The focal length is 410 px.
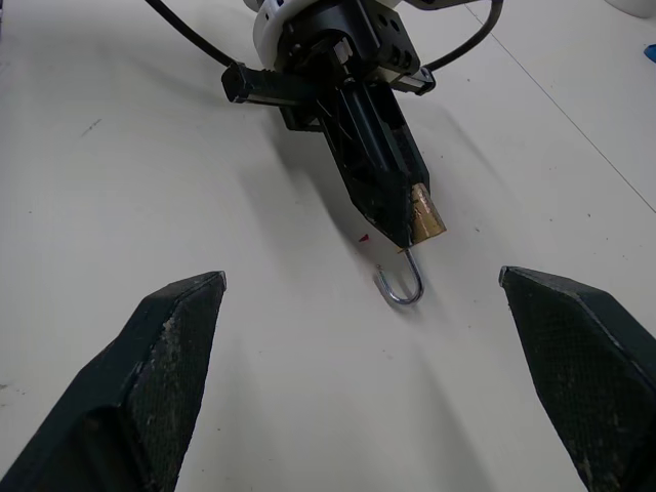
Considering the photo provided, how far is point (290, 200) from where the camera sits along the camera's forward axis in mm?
205

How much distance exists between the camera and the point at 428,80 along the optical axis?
8.35 inches

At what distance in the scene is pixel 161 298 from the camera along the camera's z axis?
0.079 m

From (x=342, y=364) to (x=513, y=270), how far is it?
0.088 meters

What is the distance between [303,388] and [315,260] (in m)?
0.059

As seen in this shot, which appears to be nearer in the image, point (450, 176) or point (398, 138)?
point (398, 138)

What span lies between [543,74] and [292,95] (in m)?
0.295

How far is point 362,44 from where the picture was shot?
0.515 ft

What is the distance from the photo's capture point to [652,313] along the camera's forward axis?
0.225m

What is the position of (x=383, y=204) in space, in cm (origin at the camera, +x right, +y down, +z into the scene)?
(2.5, -1.7, 16.7)

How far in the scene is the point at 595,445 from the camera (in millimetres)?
68

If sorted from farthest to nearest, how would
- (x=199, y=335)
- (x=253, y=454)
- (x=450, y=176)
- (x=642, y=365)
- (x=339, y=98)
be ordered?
(x=450, y=176), (x=339, y=98), (x=253, y=454), (x=199, y=335), (x=642, y=365)

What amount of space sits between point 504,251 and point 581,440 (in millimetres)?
165

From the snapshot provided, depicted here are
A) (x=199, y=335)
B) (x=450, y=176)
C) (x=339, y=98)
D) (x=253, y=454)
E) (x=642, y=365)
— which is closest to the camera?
(x=642, y=365)

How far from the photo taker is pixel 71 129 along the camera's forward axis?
0.634 feet

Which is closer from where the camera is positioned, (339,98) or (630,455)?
(630,455)

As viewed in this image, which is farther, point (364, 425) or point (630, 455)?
point (364, 425)

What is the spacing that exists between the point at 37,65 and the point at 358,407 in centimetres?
23.3

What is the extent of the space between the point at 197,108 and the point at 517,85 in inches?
10.29

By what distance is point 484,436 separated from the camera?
0.163 metres

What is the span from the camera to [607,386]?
0.065 meters

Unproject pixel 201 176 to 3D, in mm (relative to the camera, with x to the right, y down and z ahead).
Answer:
(-60, -34, 198)

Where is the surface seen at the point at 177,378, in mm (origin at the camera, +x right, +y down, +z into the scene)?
(-27, 25, 74)
